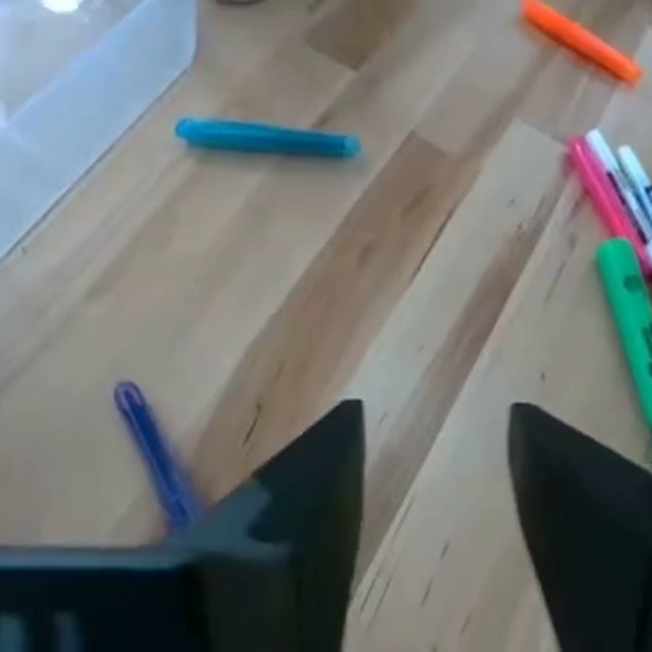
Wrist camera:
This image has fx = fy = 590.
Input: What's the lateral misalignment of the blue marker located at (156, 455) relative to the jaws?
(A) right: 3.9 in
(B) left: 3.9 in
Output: (B) left: 3.9 in
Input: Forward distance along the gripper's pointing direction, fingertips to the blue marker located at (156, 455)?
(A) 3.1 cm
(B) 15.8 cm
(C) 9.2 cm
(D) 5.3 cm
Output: (C) 9.2 cm
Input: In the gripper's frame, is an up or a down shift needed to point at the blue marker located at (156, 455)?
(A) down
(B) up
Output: (A) down
